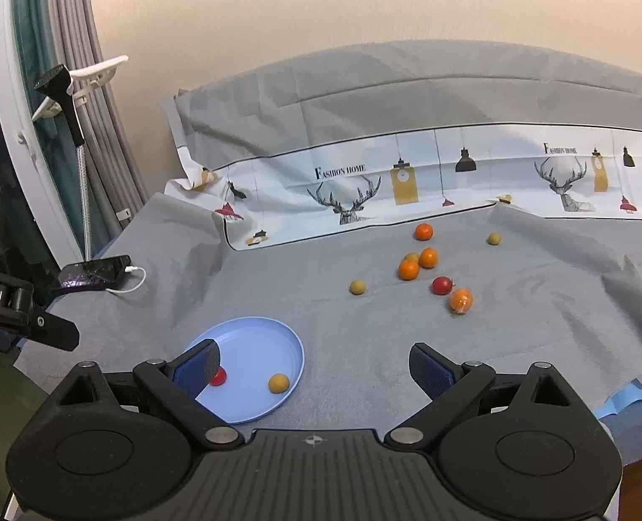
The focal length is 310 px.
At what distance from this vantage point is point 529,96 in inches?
23.96

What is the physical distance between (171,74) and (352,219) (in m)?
0.80

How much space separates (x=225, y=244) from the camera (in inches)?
27.85

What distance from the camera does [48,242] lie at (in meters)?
0.87

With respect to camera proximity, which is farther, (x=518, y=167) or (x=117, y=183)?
(x=117, y=183)

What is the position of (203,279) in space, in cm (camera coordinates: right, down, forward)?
(-23.8, 3.7, 61.1)

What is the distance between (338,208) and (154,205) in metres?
0.45

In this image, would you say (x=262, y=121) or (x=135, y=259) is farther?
(x=262, y=121)

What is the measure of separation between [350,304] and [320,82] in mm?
548

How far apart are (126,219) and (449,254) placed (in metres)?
0.94

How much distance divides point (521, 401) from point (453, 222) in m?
0.66

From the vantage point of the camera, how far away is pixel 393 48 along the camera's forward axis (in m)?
0.64

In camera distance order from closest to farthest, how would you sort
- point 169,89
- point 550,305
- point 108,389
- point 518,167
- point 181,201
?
point 108,389
point 550,305
point 181,201
point 518,167
point 169,89

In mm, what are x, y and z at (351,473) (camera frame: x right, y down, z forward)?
(5, 37, 46)

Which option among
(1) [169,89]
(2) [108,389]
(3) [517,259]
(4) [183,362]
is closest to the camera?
(2) [108,389]

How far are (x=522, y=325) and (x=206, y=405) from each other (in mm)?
486

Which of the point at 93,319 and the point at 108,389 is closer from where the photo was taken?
the point at 108,389

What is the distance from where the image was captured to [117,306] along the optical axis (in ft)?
1.34

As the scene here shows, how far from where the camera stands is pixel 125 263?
44.8 centimetres

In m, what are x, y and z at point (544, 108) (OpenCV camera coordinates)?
(0.597, -0.410, 0.610)

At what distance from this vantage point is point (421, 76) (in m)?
0.65

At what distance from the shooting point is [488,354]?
1.270ft

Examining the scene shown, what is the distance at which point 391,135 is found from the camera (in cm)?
72.0
